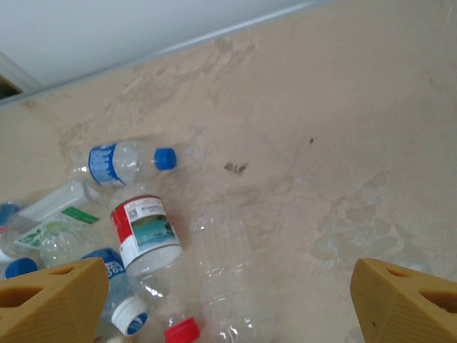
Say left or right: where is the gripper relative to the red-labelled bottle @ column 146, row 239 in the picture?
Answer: Right.
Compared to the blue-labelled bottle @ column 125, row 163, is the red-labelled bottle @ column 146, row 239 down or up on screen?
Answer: Down.
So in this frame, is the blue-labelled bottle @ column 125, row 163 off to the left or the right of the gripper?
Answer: Left.
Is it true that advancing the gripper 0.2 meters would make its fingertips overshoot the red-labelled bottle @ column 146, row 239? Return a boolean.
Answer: True
